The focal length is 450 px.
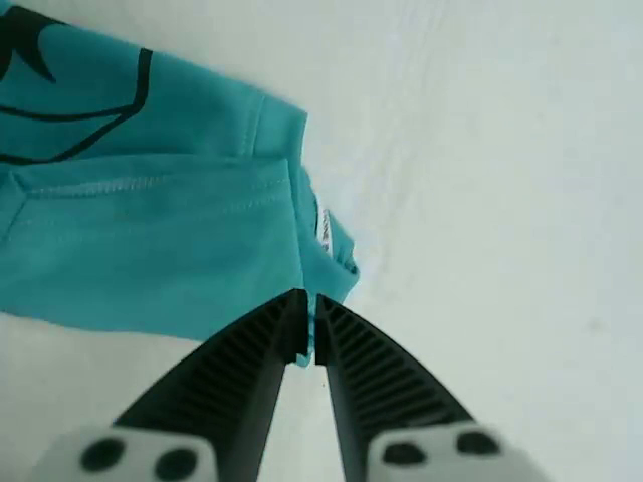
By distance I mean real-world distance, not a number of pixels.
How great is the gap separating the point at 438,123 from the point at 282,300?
0.129 m

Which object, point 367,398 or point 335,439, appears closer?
point 367,398

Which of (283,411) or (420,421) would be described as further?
(283,411)

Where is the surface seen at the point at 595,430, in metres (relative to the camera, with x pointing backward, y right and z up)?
(-0.247, 0.144, -0.103)

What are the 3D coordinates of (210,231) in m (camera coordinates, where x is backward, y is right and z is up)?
(-0.196, -0.052, 0.004)

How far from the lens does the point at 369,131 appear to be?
0.676 feet

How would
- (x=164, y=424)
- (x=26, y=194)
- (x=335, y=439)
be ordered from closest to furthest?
(x=164, y=424)
(x=26, y=194)
(x=335, y=439)

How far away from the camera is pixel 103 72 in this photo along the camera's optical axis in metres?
0.180

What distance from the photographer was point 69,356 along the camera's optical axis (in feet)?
0.652

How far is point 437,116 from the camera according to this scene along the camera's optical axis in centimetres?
21.0

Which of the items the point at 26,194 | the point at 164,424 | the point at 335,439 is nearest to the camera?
the point at 164,424

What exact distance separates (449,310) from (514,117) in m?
0.098

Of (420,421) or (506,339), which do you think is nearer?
(420,421)

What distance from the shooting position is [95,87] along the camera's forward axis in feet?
0.596

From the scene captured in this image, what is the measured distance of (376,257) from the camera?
8.44 inches

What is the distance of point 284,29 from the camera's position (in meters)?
0.194

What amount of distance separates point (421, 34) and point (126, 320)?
0.182 m

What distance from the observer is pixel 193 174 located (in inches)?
7.55

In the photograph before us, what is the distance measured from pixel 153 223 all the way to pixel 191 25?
0.084 m

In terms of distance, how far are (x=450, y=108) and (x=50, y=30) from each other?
0.168 meters

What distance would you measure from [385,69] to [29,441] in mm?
230

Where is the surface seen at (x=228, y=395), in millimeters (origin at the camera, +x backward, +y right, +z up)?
(-90, -20, -30)

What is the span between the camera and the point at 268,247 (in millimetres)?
200
